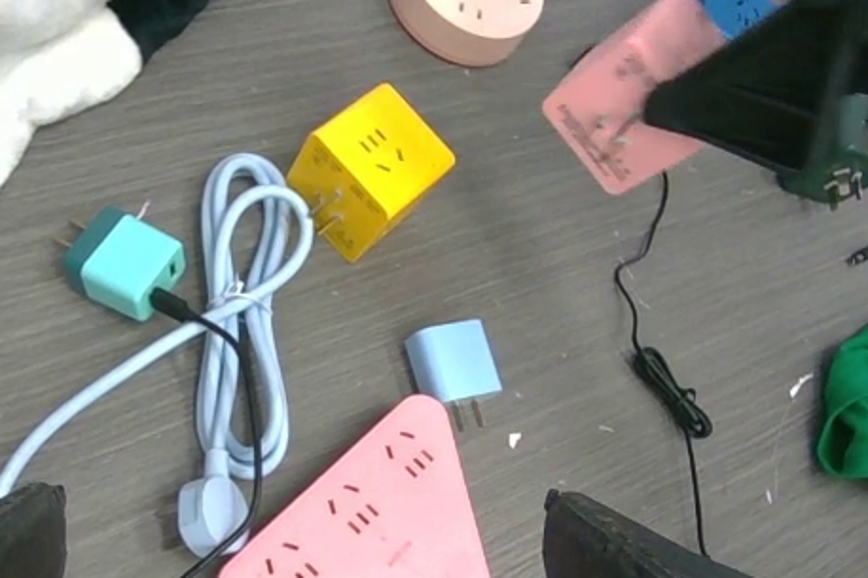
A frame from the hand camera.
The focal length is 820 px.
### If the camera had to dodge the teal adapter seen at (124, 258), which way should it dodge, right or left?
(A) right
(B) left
A

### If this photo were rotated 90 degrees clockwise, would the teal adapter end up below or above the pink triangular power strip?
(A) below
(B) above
B

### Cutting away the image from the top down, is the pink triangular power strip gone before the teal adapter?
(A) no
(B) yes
A

